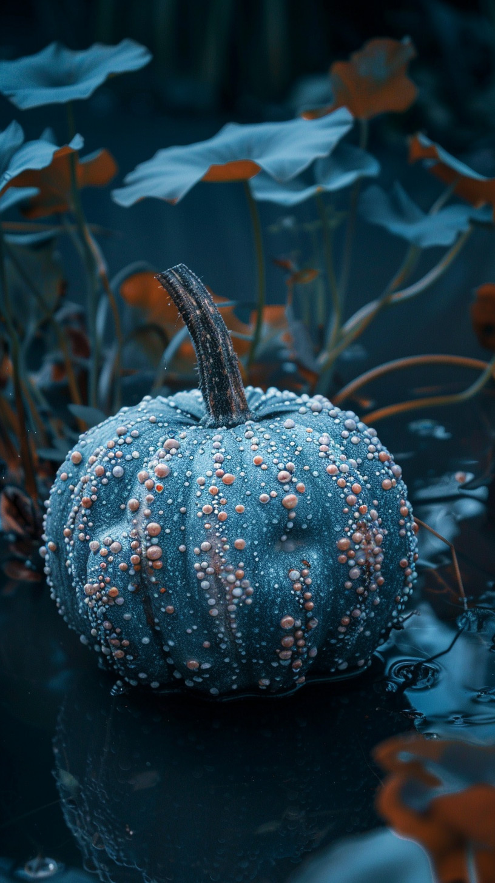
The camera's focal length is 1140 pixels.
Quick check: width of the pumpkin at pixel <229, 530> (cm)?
21.5 cm or so.
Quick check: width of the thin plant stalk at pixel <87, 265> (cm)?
0.6 cm or so.
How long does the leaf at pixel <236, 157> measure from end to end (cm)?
It measures roughly 17.8 cm.
